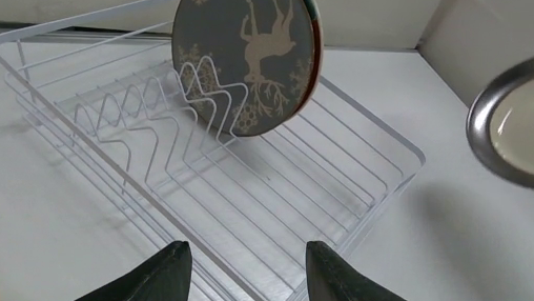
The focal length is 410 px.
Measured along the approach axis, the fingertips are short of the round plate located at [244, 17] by 0.404 m.
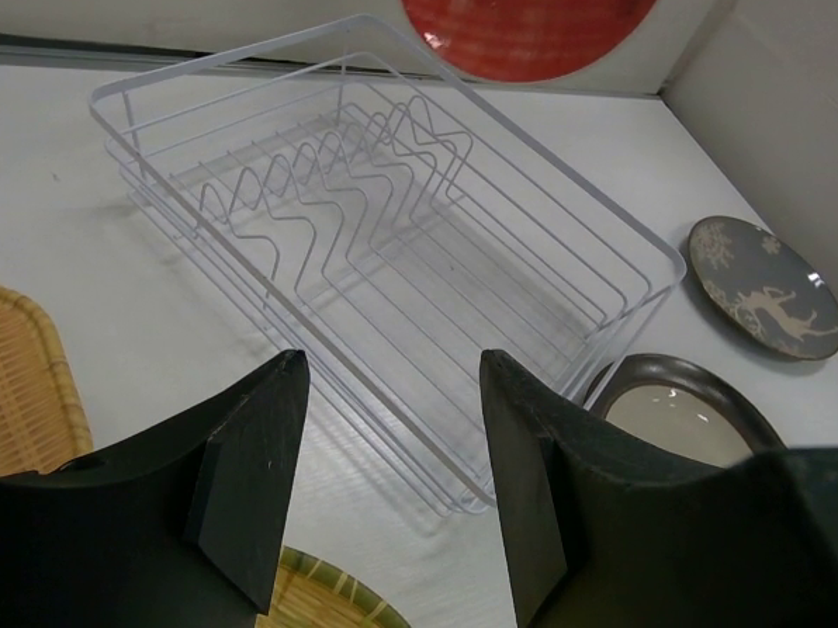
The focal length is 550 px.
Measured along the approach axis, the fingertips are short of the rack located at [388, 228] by 0.326 m.
